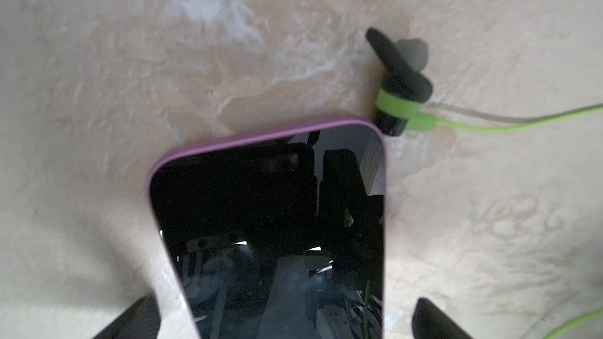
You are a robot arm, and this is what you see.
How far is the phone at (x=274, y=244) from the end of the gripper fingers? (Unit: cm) The phone at (x=274, y=244) is located 3.1 cm from the end effector's fingertips.
